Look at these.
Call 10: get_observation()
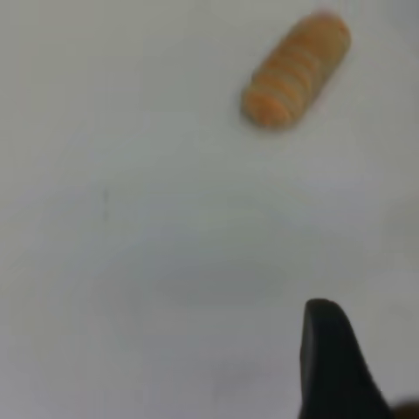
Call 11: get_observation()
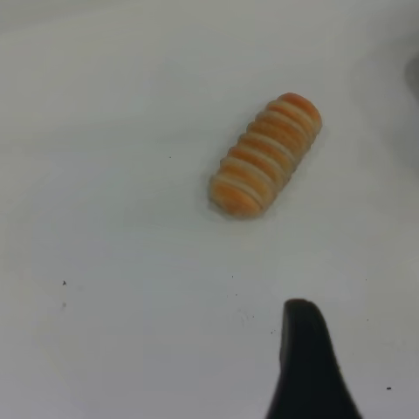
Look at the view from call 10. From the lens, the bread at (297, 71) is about 522mm away.
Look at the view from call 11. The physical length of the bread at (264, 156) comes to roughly 143mm.
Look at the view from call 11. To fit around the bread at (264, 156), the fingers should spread 64mm.
